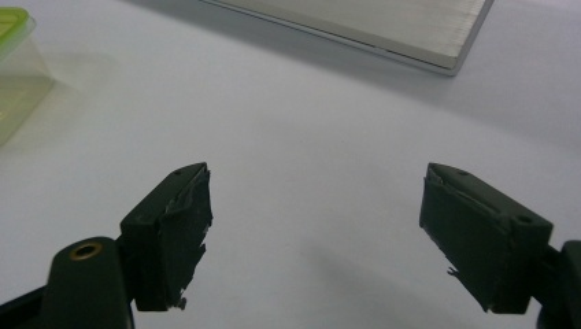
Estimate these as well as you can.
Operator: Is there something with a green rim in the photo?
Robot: Yes, there is something with a green rim at the upper left.
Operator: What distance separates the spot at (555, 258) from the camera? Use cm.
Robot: 6.3
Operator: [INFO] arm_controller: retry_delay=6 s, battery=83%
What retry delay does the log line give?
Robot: 6 s
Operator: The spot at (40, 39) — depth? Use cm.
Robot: 27.7
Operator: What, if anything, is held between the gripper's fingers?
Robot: The gripper isn't holding anything.
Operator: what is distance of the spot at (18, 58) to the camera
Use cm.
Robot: 20.6
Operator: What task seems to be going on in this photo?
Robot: Unclear; perhaps moving over a table
